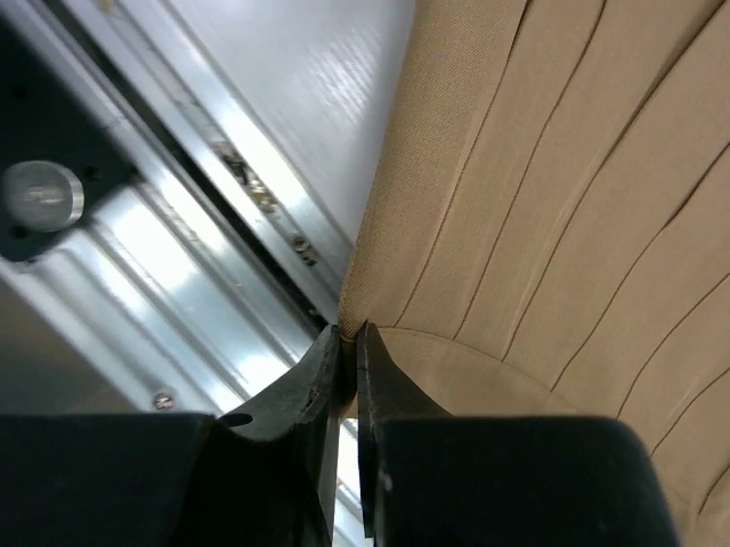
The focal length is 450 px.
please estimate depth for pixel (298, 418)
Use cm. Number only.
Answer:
7.4
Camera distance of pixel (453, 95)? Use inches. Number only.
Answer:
7.2
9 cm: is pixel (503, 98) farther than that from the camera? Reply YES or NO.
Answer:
YES
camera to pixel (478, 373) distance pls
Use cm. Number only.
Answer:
22.7
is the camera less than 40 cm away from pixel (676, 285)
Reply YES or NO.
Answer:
YES
